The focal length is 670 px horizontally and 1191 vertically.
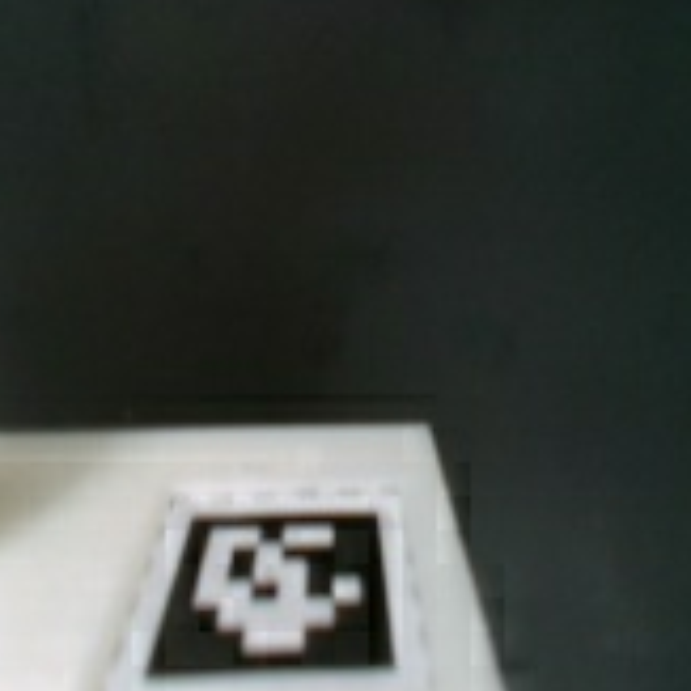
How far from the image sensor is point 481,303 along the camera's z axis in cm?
13.3

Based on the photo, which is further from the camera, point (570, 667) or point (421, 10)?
point (570, 667)

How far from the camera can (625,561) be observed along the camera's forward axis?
0.465 ft

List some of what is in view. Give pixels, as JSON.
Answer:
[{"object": "tag", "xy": [273, 591]}]

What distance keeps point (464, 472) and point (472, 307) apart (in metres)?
0.020

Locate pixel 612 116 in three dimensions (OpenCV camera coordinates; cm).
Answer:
(5.1, -2.4, 12.8)

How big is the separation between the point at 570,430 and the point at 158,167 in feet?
0.287

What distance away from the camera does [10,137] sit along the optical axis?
0.128 metres

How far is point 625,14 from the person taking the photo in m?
0.125

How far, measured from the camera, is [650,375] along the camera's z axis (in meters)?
0.136

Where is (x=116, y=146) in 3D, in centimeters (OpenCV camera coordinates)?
(-4.4, -2.2, 12.9)

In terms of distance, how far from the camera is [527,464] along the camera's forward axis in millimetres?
138

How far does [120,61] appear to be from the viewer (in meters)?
0.126

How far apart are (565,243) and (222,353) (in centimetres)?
6.9

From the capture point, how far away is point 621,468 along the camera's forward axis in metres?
0.139

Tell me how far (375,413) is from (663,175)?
61mm
